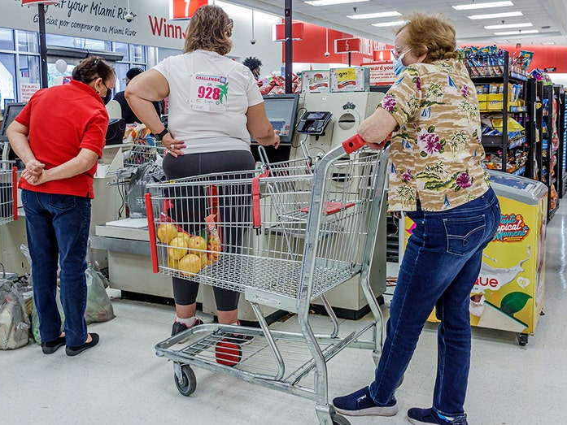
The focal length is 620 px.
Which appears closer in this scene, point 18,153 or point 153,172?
point 18,153

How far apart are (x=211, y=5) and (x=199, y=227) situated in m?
1.02

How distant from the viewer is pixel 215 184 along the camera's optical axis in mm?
2444

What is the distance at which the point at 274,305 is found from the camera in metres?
2.33

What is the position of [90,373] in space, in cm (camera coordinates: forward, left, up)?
(297, 94, -78)

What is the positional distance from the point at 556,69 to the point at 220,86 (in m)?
26.4

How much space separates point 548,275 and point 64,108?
3700 millimetres

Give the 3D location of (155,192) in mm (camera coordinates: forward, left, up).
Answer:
(2719, 564, 86)

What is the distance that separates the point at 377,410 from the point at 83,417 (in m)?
1.20

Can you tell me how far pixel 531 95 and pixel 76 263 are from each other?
456 cm

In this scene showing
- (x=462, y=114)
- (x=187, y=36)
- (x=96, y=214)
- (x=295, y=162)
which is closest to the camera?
(x=462, y=114)

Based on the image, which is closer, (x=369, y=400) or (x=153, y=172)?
(x=369, y=400)

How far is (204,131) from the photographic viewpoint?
2.71 meters

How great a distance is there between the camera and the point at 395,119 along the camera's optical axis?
79.4 inches

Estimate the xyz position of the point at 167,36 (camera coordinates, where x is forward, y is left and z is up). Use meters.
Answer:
(13.92, 2.63, 3.97)

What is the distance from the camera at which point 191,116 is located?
269 cm

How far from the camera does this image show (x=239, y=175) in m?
2.73

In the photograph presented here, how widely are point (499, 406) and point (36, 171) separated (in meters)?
2.32

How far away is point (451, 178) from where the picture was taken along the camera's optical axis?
207 centimetres

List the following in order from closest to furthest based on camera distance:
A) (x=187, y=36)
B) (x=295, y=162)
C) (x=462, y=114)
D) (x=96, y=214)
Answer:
(x=462, y=114), (x=187, y=36), (x=295, y=162), (x=96, y=214)

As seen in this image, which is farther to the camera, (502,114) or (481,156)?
(502,114)

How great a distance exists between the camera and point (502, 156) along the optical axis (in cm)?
478

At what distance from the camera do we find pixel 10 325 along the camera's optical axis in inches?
130
